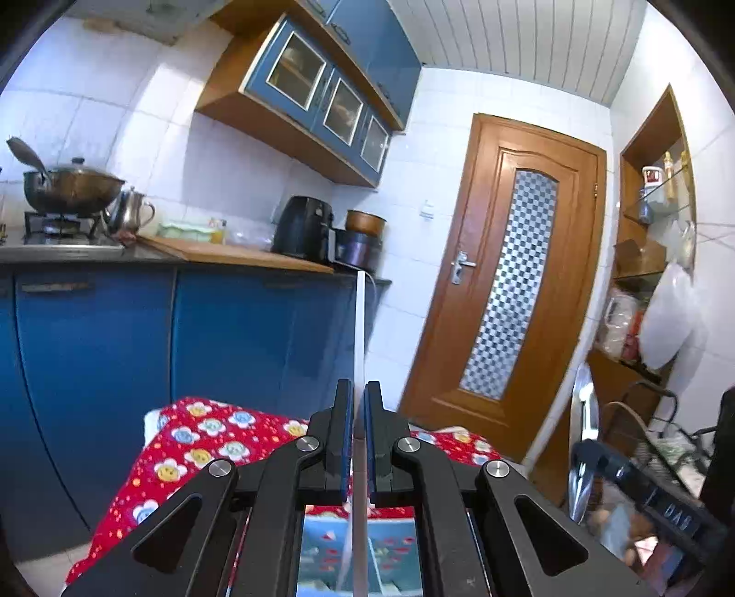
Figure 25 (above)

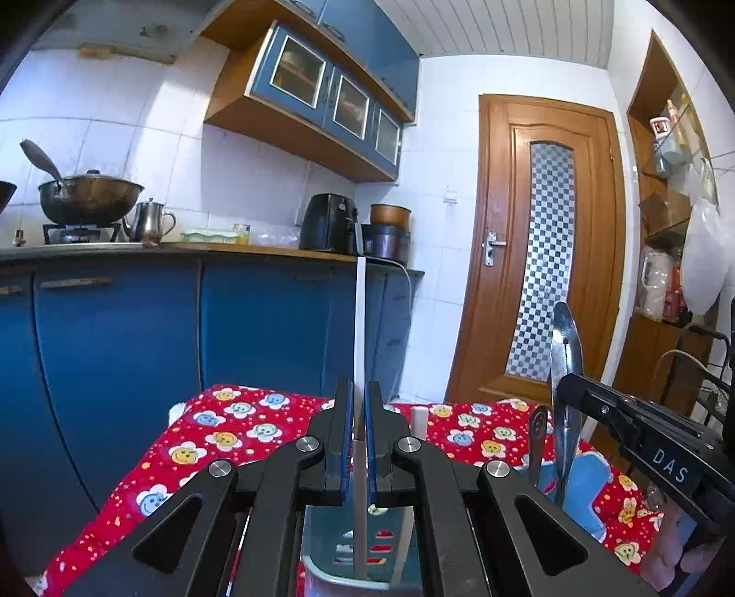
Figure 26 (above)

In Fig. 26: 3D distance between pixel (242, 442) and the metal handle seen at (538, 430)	28.3 cm.
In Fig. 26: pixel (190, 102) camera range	72.0 cm.
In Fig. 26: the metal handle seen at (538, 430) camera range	12.6 cm.
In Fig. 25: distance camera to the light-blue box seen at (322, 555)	16.0 cm.
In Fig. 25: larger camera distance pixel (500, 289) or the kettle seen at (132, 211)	Pixel (500, 289).
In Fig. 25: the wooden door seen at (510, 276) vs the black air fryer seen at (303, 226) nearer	The black air fryer.
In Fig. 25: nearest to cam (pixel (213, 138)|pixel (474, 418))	Pixel (213, 138).
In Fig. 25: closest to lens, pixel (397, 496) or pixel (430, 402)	Pixel (397, 496).
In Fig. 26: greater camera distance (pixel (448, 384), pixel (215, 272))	Pixel (448, 384).
